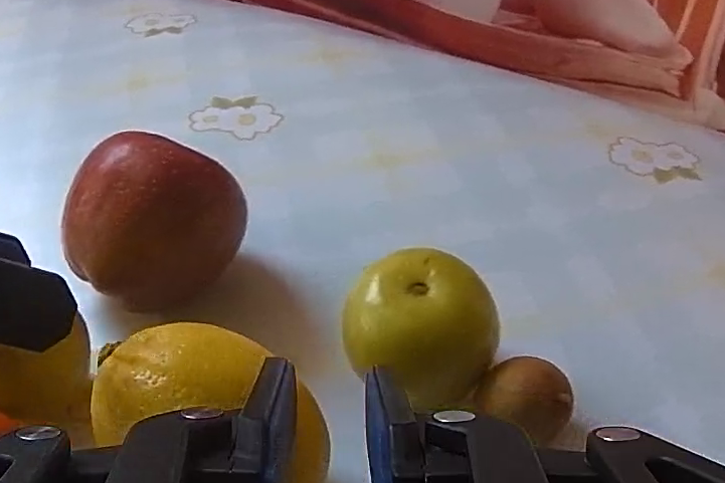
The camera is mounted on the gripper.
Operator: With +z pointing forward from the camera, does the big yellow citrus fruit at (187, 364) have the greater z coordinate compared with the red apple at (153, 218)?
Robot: no
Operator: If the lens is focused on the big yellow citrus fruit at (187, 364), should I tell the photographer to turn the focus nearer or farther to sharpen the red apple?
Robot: farther
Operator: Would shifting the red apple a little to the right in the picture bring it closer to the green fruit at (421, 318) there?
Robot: yes
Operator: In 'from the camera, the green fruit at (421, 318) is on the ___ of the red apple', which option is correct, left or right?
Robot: right
